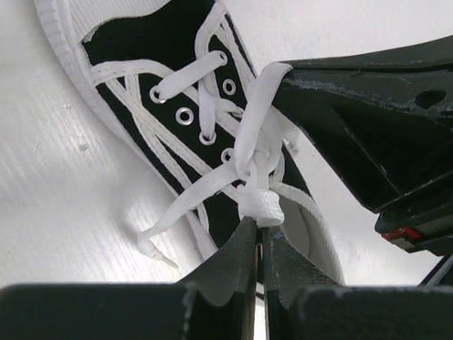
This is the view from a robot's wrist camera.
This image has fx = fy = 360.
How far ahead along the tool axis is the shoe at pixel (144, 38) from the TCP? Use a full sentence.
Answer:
The along-axis distance from the fingertips to the shoe at pixel (144, 38) works out to 8.0 centimeters.
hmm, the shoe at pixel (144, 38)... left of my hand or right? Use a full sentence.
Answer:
Compared with the jaws, the shoe at pixel (144, 38) is off to the left.
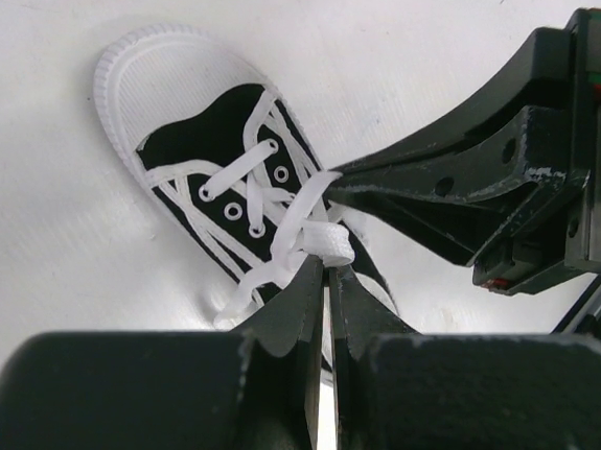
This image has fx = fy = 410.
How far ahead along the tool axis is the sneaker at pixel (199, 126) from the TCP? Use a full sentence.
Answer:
The along-axis distance from the fingertips to the sneaker at pixel (199, 126) works out to 8.5 centimeters.
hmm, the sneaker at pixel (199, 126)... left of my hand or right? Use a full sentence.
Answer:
Compared with the jaws, the sneaker at pixel (199, 126) is off to the left.
